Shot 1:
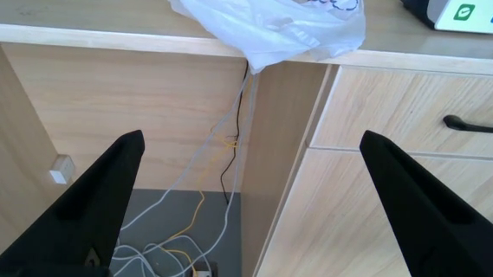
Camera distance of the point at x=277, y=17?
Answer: 10.2 in.
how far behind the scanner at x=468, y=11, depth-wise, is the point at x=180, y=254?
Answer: 28.8 in.
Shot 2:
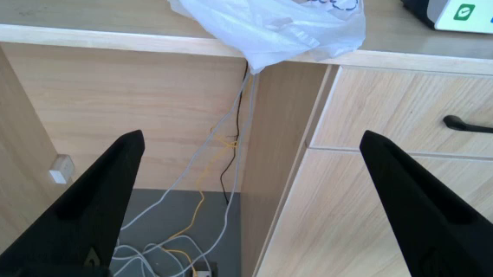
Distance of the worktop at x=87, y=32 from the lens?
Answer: 10.6 in.
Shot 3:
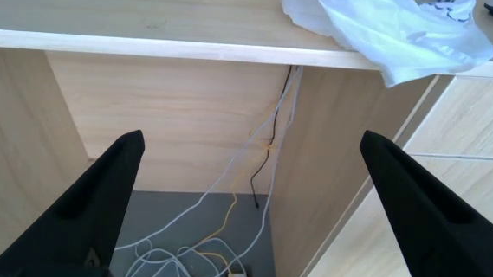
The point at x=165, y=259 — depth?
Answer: 41.9 in.
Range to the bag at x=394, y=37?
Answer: 10.4 in.
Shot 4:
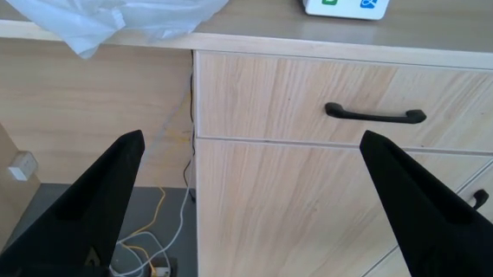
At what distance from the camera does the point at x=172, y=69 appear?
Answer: 33.6 in.
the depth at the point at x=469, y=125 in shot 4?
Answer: 14.9 in.
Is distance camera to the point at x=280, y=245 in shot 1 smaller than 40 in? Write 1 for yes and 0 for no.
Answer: 1
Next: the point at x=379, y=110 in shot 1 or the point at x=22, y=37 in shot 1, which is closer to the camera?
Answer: The point at x=22, y=37 in shot 1.
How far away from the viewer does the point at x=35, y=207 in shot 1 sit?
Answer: 37.7 in.
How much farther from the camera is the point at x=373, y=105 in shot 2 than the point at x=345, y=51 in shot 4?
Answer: 1.8 in.
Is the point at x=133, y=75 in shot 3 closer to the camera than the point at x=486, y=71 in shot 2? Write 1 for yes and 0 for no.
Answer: 0
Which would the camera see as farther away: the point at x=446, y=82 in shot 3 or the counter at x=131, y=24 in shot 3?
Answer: The point at x=446, y=82 in shot 3.
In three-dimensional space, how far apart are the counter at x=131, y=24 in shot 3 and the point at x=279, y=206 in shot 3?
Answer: 34.2 in.
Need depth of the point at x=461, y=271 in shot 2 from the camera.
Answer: 2.9 in.
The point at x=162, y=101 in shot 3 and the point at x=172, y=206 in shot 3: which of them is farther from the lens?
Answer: The point at x=172, y=206 in shot 3.
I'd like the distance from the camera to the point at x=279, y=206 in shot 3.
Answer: 41.3 in.
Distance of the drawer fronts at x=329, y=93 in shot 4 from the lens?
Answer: 13.2 in.
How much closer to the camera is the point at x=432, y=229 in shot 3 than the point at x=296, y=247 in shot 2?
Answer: 20.8 in.
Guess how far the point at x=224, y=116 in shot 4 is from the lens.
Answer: 13.9 in.
